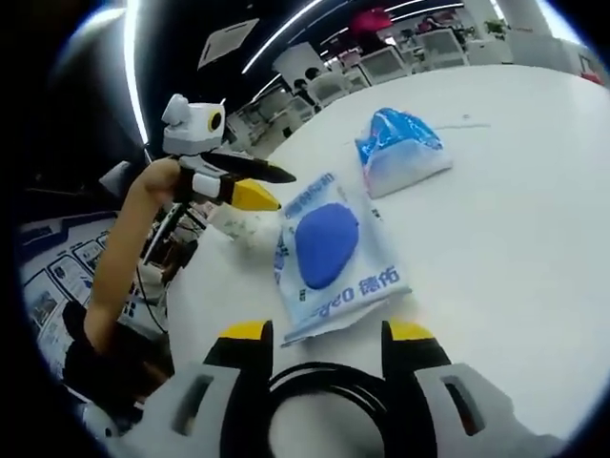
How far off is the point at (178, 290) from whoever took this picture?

426 mm

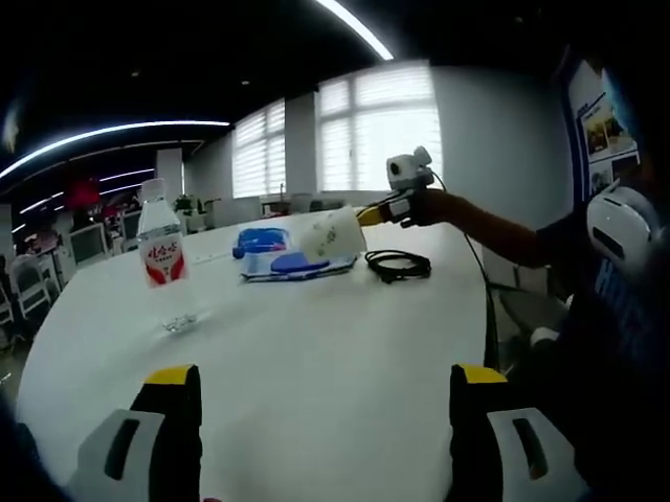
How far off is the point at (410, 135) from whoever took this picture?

2037 mm

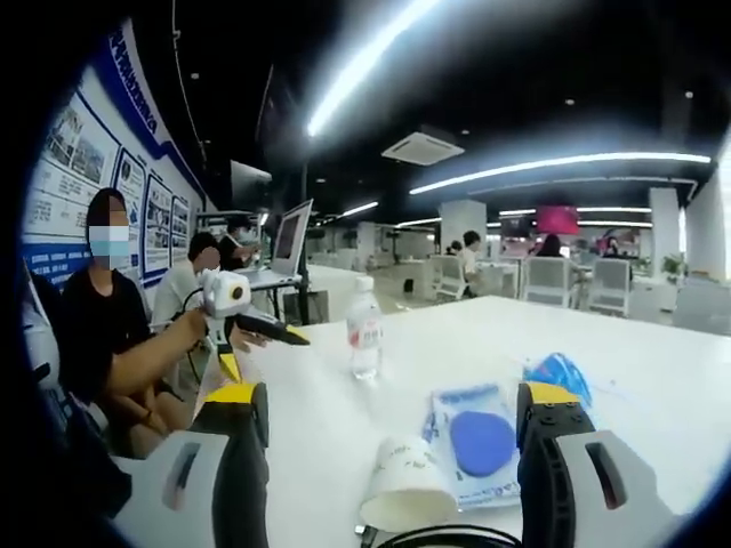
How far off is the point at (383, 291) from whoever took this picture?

4788 mm

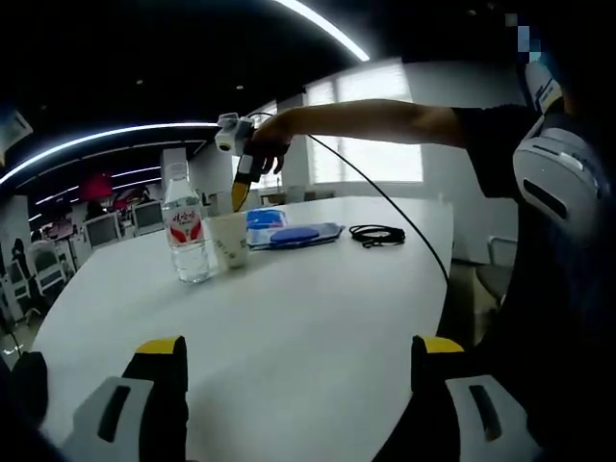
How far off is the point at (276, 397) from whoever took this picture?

100 mm

